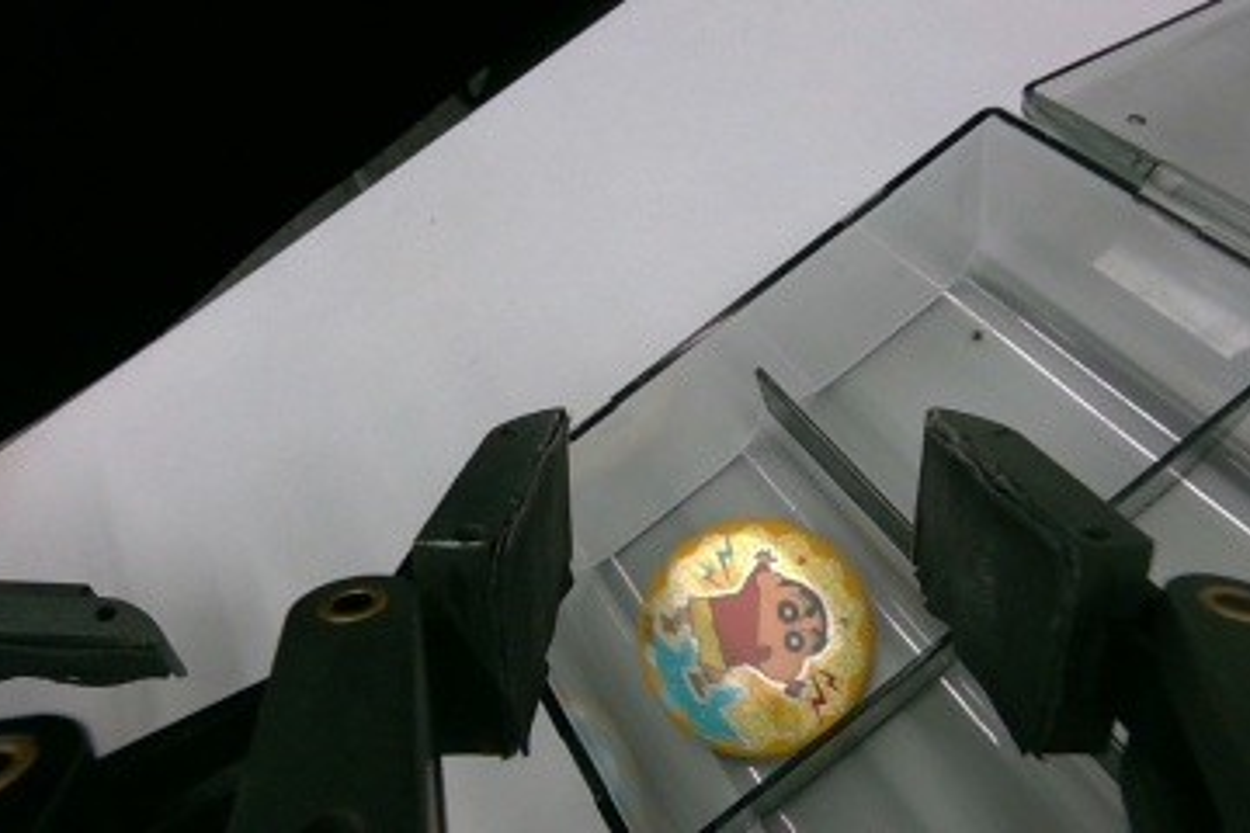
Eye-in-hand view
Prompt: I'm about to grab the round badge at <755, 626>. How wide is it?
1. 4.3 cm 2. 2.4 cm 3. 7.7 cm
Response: 1. 4.3 cm

